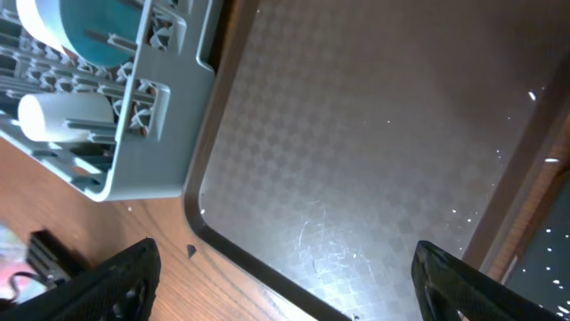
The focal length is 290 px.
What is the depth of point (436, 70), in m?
0.24
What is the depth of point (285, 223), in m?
0.30
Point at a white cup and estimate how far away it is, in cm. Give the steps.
Location: (61, 116)
Edge pixels: (66, 93), (66, 142)
Apparent span = 142 - 93 = 49 px
True span ≈ 6.3 cm
Depth = focal length * true span / apparent span = 290 * 6.3 / 49 = 37.3 cm
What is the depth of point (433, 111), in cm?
23.9
